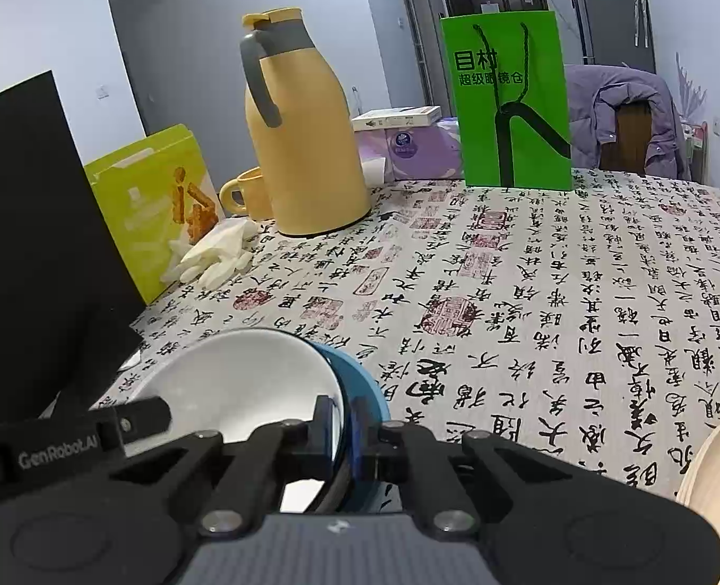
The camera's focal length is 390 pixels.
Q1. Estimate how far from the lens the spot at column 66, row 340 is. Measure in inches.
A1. 13.7 inches

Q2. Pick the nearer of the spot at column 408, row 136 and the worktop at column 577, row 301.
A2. the worktop at column 577, row 301

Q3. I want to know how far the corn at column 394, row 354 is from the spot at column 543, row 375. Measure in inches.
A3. I don't see any corn in this image.

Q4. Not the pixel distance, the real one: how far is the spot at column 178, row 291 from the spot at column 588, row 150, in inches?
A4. 45.7 inches

